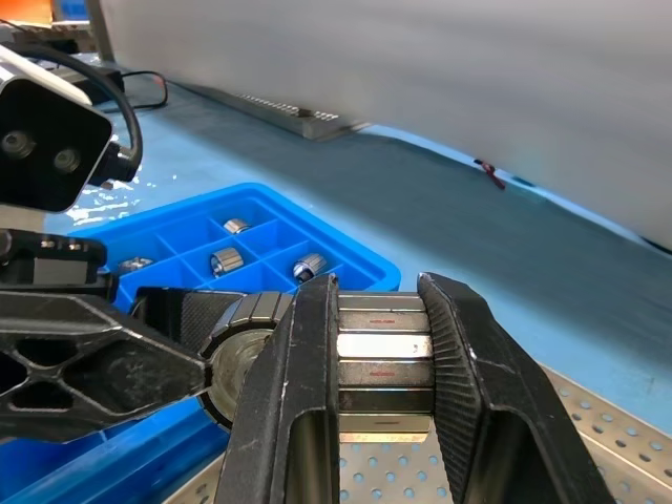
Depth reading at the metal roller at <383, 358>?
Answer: It's about 8.1 centimeters away.
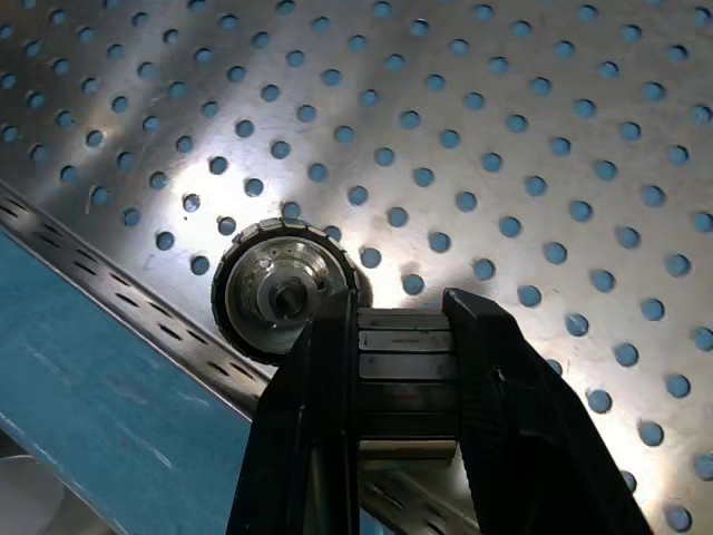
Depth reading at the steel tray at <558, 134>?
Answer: It's about 14.6 centimeters away.
